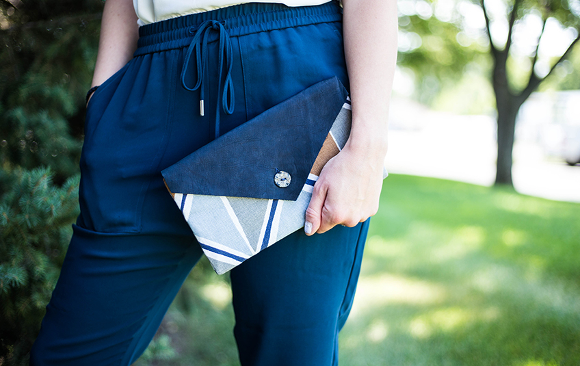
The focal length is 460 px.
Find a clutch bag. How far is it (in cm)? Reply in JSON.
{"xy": [260, 174], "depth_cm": 56.2}
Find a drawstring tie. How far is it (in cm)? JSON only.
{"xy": [203, 66], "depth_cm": 59.5}
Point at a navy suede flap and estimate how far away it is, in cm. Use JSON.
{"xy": [262, 148], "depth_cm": 56.1}
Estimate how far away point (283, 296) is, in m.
0.573
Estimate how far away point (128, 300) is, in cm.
63.8
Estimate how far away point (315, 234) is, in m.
0.579
